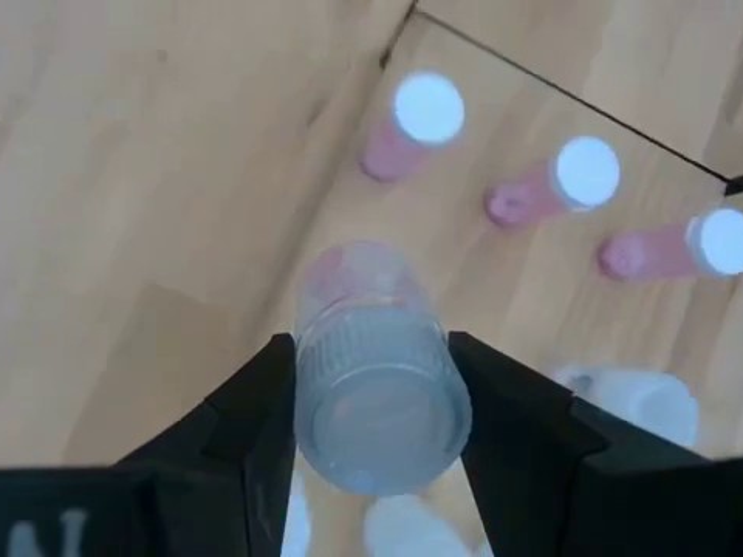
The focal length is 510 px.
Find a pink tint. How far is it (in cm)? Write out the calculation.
Position in the image: (644, 254)
Edge pixels: (645, 229), (651, 277)
Span in the image = sqrt((651 - 645)^2 + (277 - 229)^2) = 48 px
Real span: about 2.3 cm
Depth = focal length * real span / span in the image = 510 * 2.3 / 48 = 24.4 cm
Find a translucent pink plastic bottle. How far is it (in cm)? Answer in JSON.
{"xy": [706, 246], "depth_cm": 20.0}
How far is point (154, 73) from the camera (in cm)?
27.4
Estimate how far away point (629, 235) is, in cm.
24.3
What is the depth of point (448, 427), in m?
0.086
